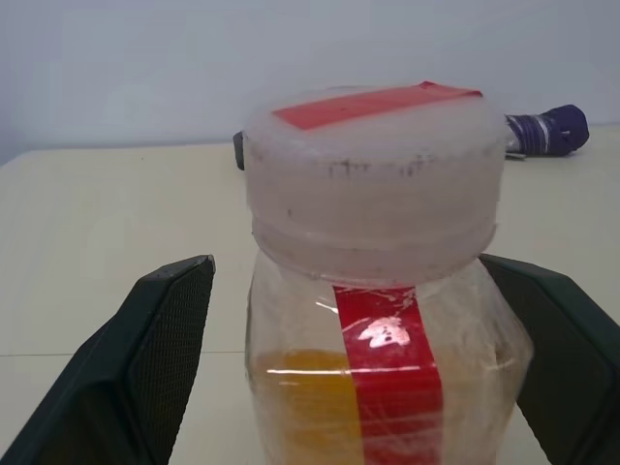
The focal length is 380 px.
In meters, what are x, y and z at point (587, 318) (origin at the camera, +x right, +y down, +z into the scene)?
(0.046, 0.014, 0.063)

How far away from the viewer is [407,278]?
7.1 centimetres

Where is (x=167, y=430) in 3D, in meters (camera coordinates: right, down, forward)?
(-0.025, 0.035, 0.067)

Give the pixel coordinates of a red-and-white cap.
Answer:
(373, 165)

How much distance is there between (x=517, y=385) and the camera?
2.63 inches

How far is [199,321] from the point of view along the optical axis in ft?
0.282

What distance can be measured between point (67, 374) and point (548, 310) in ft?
0.270

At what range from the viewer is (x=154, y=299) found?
0.068 meters

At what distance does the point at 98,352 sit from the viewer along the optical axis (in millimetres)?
58

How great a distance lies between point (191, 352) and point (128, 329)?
2.1 cm

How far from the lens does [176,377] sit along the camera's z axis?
0.234 feet

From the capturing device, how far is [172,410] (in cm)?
6.9

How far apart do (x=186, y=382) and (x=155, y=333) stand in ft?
0.060

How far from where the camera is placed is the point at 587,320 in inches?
2.45
